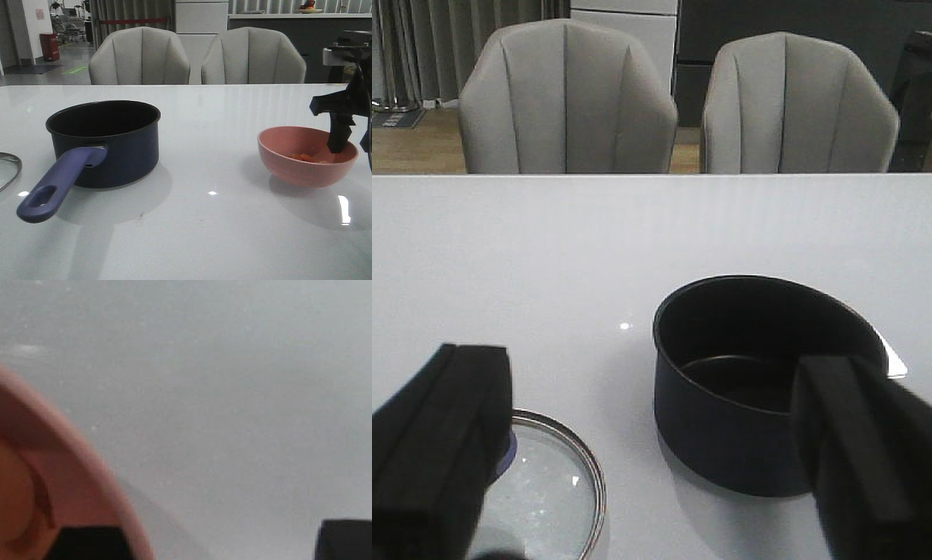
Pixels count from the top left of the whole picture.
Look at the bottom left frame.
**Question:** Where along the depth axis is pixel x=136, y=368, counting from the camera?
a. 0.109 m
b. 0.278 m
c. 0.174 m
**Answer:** c

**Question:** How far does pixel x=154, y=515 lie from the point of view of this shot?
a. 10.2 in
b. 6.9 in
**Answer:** b

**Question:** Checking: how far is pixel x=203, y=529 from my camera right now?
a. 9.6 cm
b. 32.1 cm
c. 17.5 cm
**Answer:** c

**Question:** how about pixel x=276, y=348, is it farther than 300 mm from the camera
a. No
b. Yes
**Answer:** a

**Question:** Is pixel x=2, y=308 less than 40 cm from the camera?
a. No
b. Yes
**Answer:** b

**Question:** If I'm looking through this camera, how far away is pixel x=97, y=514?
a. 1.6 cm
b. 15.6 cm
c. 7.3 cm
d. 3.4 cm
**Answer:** b

